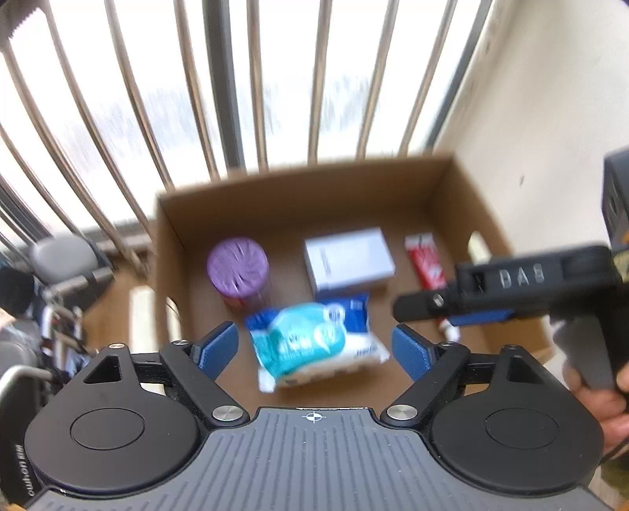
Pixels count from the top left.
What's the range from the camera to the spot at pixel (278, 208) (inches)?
13.0 inches.
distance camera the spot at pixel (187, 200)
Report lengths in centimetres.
27.3 centimetres.
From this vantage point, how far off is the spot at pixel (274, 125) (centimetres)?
59.3 centimetres.
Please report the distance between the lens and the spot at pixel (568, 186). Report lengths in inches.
17.1 inches.
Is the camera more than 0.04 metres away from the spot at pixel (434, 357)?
Yes.
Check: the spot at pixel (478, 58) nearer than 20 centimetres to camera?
No.
